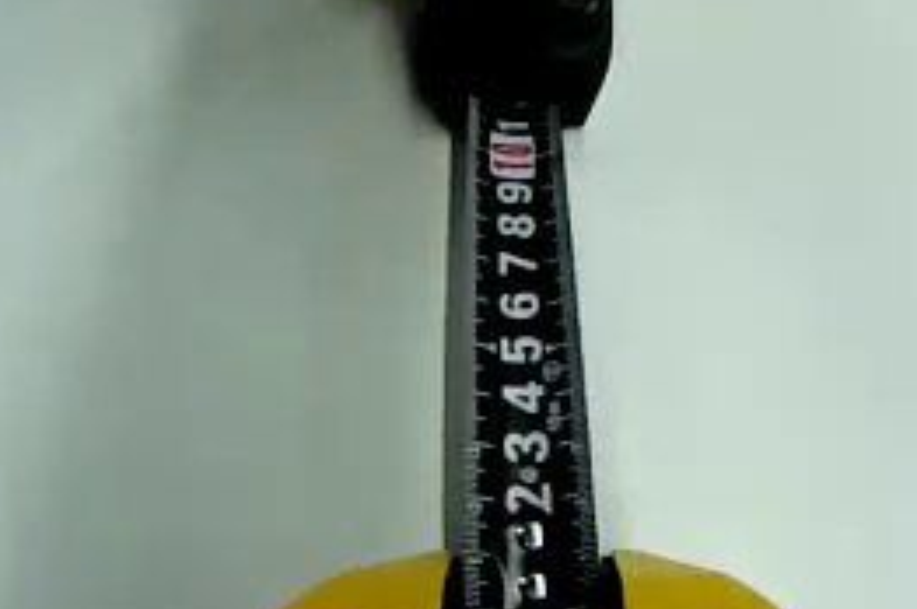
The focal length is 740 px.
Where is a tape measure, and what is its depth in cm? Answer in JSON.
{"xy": [523, 509], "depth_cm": 11.9}
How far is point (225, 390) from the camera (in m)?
0.148
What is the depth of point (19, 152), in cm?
18.8
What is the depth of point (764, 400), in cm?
15.1
